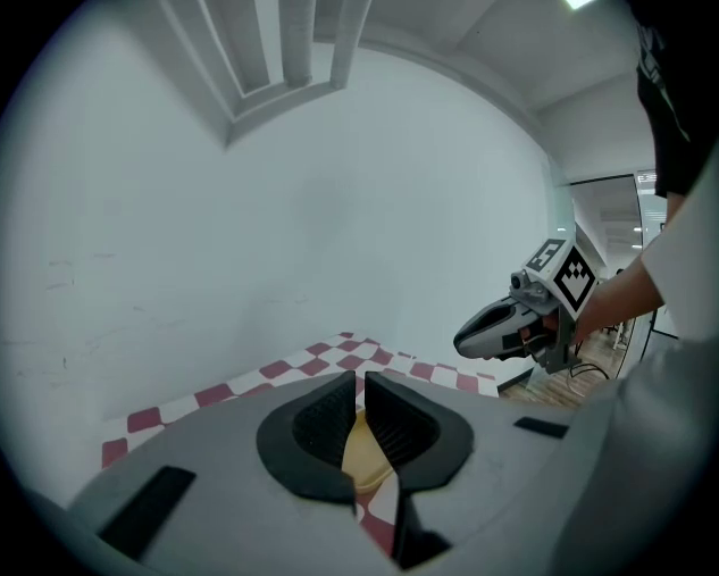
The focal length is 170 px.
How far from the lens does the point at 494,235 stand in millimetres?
916

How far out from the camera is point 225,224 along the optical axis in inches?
23.99

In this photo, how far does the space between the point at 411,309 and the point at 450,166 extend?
0.84 m

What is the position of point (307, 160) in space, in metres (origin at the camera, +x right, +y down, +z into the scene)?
(-0.232, -0.567, 0.642)

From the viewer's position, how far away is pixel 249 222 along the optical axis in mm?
633

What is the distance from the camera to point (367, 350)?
0.60 meters

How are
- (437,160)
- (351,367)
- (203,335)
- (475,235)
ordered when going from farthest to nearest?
(475,235), (437,160), (203,335), (351,367)

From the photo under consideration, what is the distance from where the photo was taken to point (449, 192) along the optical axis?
0.80 meters

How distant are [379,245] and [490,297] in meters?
0.84

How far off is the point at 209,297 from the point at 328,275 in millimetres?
541

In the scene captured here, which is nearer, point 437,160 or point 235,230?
point 235,230

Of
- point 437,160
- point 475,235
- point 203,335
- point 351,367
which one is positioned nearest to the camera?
point 351,367

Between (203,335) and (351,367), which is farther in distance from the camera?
(203,335)

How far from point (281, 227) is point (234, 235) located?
21.2cm

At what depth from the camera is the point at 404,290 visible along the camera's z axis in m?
0.83

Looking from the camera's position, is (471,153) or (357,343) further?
(471,153)

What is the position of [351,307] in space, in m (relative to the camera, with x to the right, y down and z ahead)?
(-0.037, 0.089, 0.785)

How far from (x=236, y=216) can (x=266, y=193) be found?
0.16 meters

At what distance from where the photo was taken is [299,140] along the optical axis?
0.61 m

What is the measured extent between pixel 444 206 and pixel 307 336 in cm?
96.3

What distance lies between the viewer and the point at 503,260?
0.96 meters

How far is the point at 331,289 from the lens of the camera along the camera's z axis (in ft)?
2.47

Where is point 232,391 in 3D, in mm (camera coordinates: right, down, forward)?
(-310, 252, 323)
